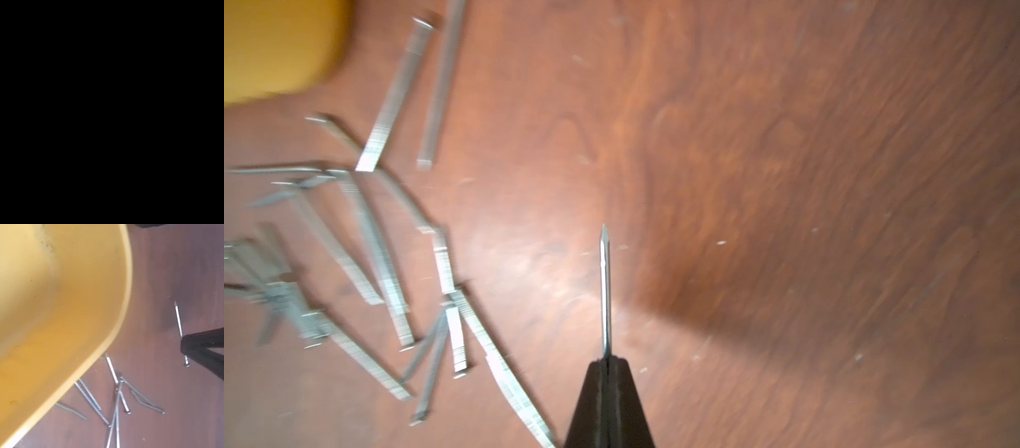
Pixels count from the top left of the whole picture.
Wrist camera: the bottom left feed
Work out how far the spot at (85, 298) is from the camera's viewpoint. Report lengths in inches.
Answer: 7.7 inches
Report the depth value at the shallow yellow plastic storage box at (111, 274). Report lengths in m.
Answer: 0.186 metres
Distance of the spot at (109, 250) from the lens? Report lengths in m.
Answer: 0.183 metres
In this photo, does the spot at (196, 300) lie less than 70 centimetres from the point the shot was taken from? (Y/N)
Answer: Y
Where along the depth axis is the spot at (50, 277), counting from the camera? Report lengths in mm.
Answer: 209 millimetres
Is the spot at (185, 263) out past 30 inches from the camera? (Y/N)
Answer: N
